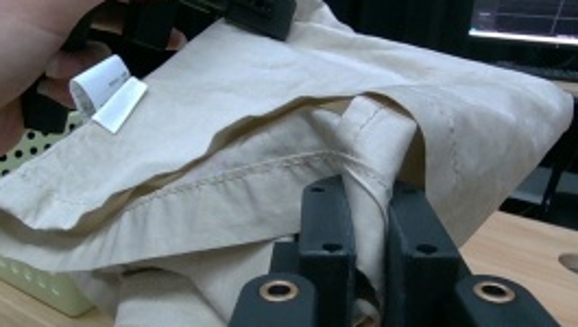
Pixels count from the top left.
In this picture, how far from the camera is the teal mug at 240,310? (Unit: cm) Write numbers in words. not visible
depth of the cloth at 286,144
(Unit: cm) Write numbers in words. twelve centimetres
